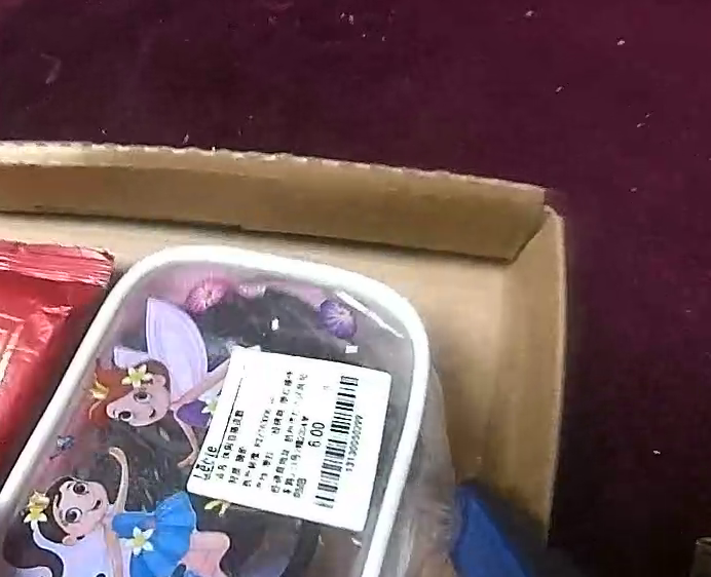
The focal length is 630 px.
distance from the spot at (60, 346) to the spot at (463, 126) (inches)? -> approximately 4.7 inches
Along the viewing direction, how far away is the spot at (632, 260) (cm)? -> approximately 15.5 centimeters
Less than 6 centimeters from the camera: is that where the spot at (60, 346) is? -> no
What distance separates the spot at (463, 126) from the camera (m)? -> approximately 0.166 meters
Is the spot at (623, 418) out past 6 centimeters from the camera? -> yes
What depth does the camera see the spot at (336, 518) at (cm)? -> approximately 10.4 centimeters
